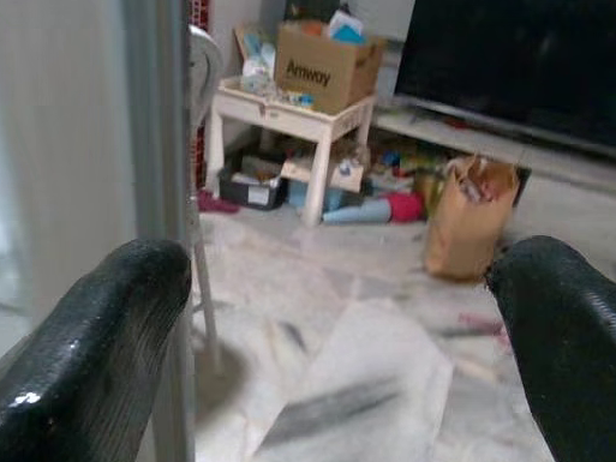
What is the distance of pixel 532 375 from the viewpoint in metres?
0.087

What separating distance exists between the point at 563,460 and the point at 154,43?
28.2 centimetres

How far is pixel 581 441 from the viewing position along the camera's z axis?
0.073 meters

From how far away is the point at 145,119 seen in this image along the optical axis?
0.299 m

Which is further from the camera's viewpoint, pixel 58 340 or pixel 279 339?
pixel 279 339

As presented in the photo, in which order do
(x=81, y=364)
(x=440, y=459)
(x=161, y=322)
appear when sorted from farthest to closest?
(x=440, y=459) → (x=161, y=322) → (x=81, y=364)

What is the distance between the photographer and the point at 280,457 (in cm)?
93.3

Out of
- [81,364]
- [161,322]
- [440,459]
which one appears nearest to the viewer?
[81,364]

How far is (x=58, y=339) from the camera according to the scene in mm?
64

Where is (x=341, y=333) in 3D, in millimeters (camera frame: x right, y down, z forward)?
(85, 264, 1259)

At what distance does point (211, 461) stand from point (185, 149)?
76.3 centimetres

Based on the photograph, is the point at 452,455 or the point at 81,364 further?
the point at 452,455

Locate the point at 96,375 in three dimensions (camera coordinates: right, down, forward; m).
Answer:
(-0.027, 0.018, 0.061)

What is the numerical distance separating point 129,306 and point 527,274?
2.71 inches

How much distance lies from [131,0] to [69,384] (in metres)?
0.266

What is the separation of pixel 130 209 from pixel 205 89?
1.698ft

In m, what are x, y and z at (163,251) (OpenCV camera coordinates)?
(-0.029, 0.004, 0.095)

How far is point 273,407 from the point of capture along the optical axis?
1.027 m

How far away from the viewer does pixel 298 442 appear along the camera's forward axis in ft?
3.169

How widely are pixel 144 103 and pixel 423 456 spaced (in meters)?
0.925

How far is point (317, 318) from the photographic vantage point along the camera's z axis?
1.292 meters

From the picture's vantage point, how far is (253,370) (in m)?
1.111
